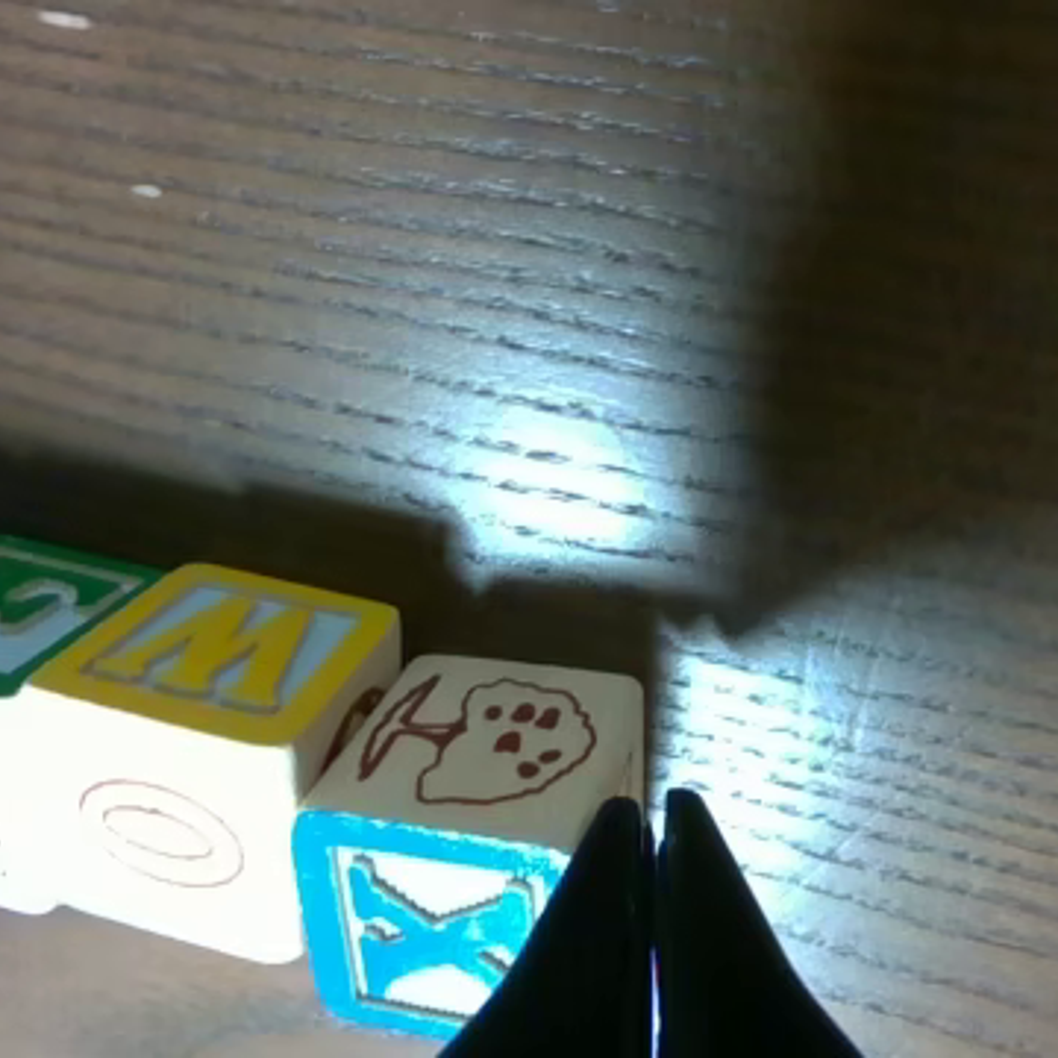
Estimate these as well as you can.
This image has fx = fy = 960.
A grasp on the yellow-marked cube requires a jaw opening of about 1.2 inches.
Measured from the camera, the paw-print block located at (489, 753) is 4.0 inches away.
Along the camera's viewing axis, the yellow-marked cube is 3.8 inches out.
